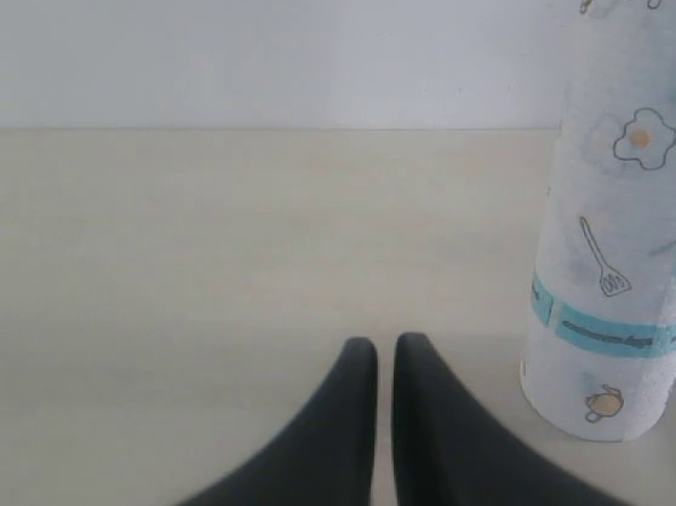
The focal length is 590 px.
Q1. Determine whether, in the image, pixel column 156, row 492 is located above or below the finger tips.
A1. below

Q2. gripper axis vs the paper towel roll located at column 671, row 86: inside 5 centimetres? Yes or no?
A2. no

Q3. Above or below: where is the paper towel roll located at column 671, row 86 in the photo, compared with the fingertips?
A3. above

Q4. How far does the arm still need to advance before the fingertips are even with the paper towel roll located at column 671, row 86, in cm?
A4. 12.8 centimetres

